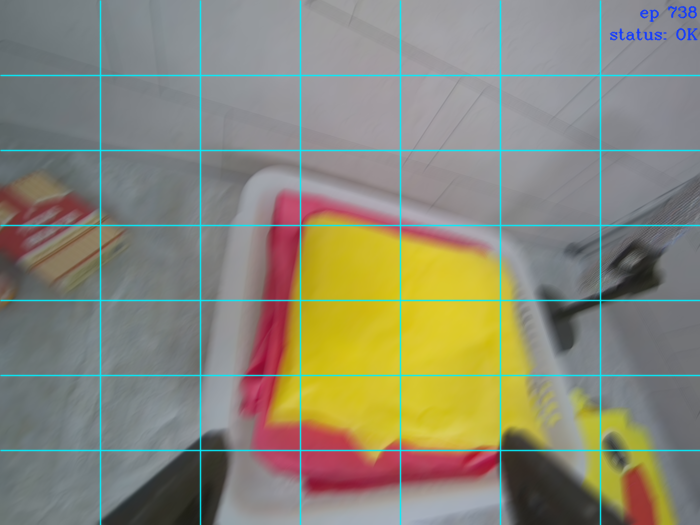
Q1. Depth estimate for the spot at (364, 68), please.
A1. 31.1 cm

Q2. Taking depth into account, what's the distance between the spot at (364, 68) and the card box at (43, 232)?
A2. 32.3 cm

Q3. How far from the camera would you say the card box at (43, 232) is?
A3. 26.6 cm

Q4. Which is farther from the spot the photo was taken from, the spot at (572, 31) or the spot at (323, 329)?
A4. The spot at (572, 31)

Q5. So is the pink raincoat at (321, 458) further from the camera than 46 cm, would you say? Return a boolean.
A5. False

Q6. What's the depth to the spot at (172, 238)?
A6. 32.4 cm

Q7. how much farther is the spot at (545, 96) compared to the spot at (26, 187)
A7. 7.4 cm

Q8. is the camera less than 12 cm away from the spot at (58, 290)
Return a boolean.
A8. False

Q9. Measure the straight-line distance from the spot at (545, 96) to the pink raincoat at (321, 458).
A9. 44.1 cm

